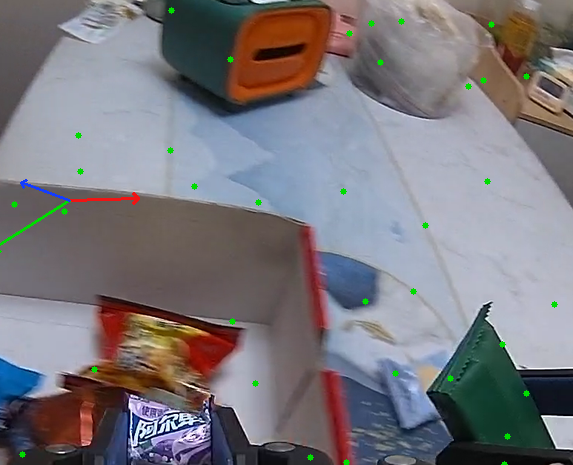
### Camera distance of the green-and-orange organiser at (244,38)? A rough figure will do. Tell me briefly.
About 62 centimetres.

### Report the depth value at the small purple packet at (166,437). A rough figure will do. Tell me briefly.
It's 13 centimetres away.

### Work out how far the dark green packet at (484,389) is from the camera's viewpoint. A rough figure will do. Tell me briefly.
Roughly 18 centimetres from the viewpoint.

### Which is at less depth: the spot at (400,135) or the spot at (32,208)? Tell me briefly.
The spot at (32,208), it seems.

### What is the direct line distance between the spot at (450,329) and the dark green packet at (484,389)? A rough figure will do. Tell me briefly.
It's about 33 centimetres.

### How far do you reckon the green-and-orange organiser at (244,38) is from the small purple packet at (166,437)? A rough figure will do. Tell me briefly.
Estimated: 56 centimetres.

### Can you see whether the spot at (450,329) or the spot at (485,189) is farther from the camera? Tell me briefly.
The spot at (485,189) is the more distant one.

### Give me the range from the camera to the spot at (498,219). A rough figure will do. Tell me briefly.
68 centimetres, roughly.

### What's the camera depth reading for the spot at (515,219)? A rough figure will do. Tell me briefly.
About 70 centimetres.

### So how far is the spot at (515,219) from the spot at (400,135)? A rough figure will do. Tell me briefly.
Approximately 20 centimetres.

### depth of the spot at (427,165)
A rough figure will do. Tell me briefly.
It's roughly 73 centimetres from the lens.

